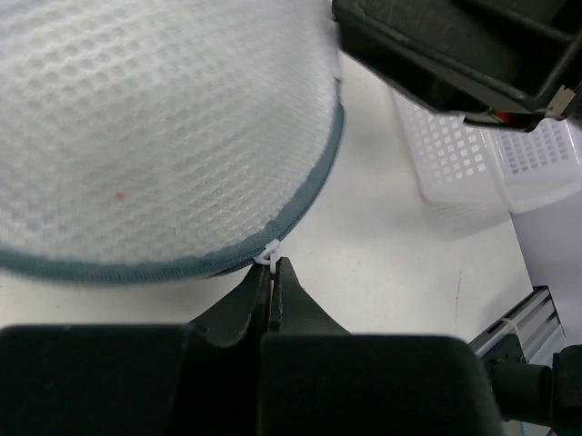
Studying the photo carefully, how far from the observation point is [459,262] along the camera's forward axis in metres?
0.47

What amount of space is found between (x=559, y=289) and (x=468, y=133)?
1.420ft

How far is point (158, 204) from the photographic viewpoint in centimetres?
11.7

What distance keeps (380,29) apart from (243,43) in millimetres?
51

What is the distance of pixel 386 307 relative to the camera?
360 millimetres

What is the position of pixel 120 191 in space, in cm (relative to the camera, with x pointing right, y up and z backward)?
(-5.3, 0.9, -11.1)

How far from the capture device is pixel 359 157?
1.269ft

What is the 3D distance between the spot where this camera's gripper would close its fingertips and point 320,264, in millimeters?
175

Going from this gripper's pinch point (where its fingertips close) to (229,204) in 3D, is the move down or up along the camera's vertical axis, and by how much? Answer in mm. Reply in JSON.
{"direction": "up", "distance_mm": 23}

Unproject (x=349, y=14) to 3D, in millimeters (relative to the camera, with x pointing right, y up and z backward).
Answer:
(22, 77, -132)

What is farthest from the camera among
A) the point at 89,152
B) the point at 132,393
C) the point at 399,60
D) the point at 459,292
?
the point at 459,292

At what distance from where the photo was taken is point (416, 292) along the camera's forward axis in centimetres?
39.7

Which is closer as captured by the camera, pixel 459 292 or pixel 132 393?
pixel 132 393

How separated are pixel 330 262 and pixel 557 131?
17.60 inches

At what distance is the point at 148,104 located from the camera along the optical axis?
0.11 metres

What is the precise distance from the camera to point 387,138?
0.43 m

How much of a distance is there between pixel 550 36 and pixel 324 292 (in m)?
0.24

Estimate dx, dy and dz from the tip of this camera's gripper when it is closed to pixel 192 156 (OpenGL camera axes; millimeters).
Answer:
(-27, 39, 29)

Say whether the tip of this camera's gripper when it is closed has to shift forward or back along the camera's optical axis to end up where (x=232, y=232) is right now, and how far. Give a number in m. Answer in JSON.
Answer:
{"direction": "back", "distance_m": 0.019}

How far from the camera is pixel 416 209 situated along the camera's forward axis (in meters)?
0.43

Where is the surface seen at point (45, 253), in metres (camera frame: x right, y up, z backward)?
(-0.070, -0.010, -0.100)

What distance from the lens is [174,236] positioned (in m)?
0.12

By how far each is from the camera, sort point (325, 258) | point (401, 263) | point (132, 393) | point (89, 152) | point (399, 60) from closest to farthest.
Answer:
point (132, 393) → point (89, 152) → point (399, 60) → point (325, 258) → point (401, 263)

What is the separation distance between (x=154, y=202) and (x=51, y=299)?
0.423 ft

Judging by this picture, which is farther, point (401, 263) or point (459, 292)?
point (459, 292)

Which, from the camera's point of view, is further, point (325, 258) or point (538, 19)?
point (325, 258)

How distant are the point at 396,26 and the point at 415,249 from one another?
1.043 feet
